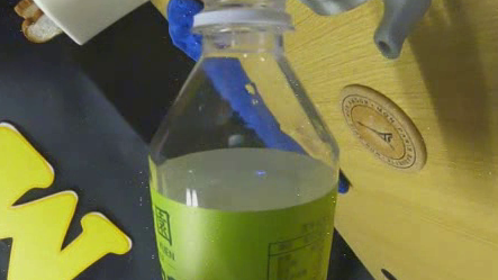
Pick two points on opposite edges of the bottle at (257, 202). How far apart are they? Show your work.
True size ≈ 5.2 cm
Endpoints: (152, 202), (335, 202)
Size in the image = 335 - 152 = 183 px
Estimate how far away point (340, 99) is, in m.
0.338
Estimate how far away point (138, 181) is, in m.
0.591
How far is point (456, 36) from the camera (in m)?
0.162
